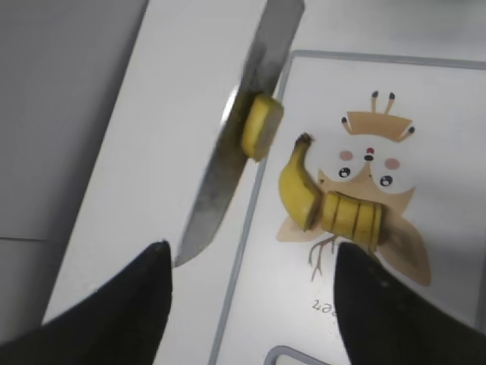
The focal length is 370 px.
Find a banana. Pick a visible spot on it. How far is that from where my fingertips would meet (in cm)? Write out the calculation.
Where the fingertips would meet: pixel (251, 280), depth ≈ 12.0 cm
Banana: pixel (301, 195), depth ≈ 35.4 cm
Forward = object depth - fingertip depth = 35.4 - 12.0 = 23.4 cm
Right of the fingertips ≈ 5.2 cm
Down from the fingertips ≈ -1.1 cm
Total distance = sqrt(forward^2 + right^2 + down^2) = sqrt(23.4^2 + 5.2^2 + (-1.1)^2) = 24.0 cm
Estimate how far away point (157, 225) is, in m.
0.456
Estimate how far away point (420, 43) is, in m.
0.381
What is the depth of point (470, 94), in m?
0.350
